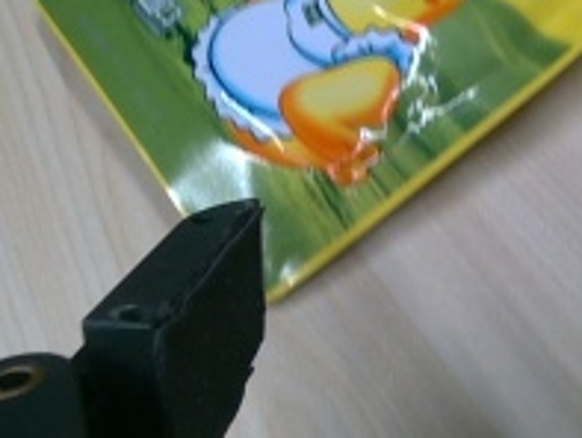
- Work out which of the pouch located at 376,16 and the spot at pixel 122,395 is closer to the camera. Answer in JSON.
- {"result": "spot at pixel 122,395"}
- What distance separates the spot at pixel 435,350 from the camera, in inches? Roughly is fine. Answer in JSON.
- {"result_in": 6}
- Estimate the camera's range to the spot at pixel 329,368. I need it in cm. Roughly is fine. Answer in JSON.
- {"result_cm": 14}
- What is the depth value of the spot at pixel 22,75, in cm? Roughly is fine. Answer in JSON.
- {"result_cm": 22}
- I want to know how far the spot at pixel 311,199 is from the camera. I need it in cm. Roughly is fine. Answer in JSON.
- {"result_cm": 15}
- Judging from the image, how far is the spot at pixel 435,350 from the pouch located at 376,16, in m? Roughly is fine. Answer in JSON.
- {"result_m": 0.08}
